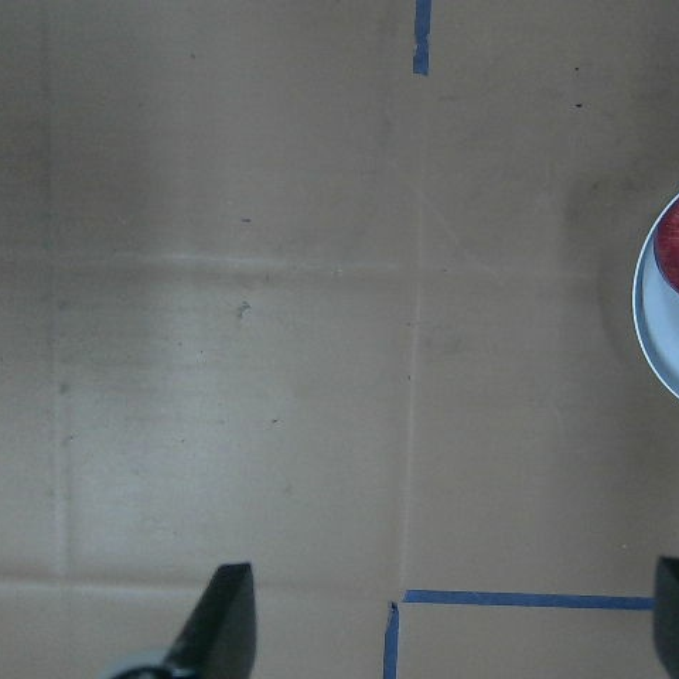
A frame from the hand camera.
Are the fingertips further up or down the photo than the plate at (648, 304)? Down.
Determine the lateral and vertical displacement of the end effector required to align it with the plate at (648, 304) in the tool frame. Right: 15.4 centimetres; up: 5.5 centimetres.
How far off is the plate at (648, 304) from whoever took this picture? ~44.4 centimetres.
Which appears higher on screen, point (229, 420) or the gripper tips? Point (229, 420).
